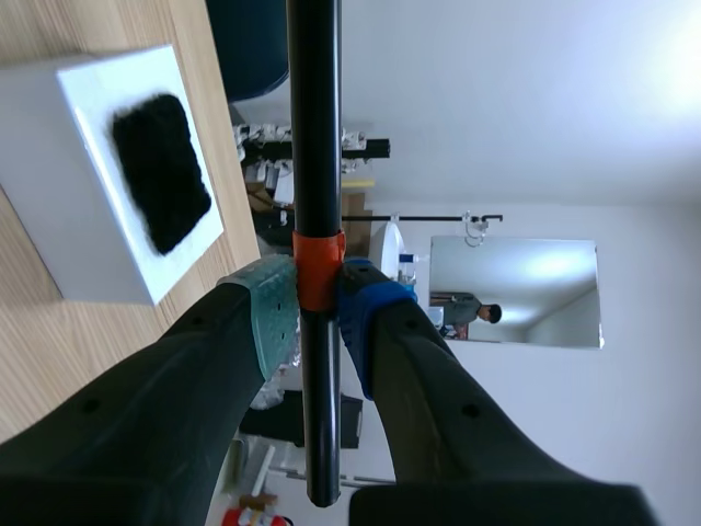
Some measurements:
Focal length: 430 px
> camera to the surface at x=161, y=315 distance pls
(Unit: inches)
about 16.8 in
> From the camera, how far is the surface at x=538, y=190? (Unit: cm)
about 229.6 cm
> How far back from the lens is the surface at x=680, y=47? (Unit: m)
about 1.347 m
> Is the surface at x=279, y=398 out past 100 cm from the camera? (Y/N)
Y
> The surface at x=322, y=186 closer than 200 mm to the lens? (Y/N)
Y
